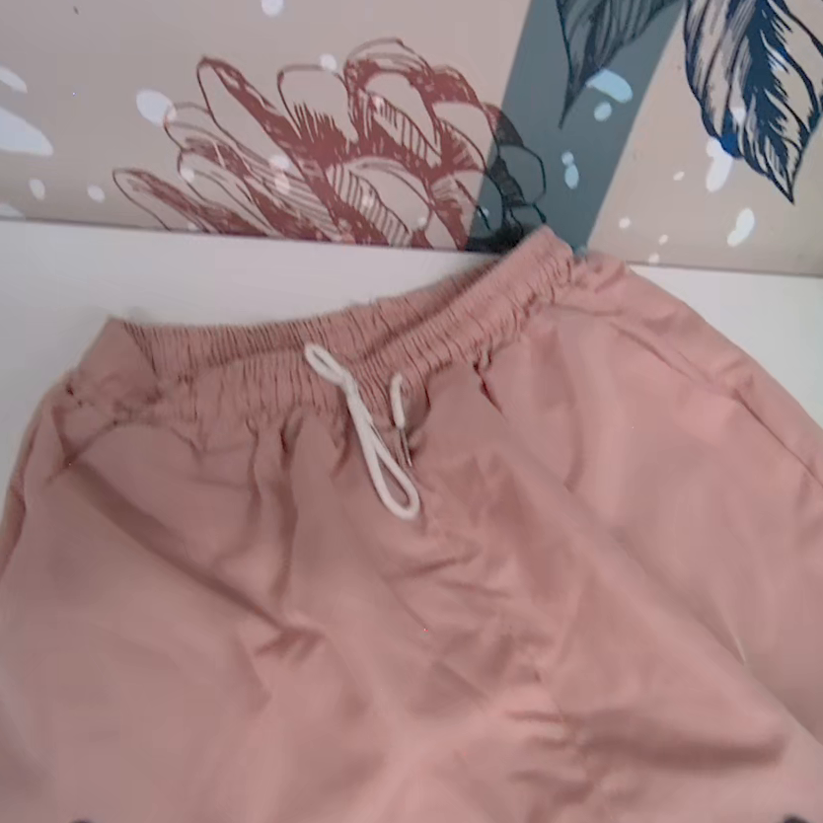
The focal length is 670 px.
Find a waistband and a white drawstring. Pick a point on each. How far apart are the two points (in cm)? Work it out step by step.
Waistband: at (202, 374), depth ≈ 36.1 cm
White drawstring: at (380, 460), depth ≈ 36.4 cm
Gap in the image plane ≈ 10.5 cm
Depth gap = 36.4 − 36.1 = 0.3 cm
Total distance = √(gap in the image plane² + depth gap²) = √(10.5² + 0.3²) = 10.5 cm
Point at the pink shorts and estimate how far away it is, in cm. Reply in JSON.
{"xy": [439, 752], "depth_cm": 30.6}
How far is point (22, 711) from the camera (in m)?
0.277
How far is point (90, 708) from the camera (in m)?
0.283
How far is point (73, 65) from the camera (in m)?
0.335
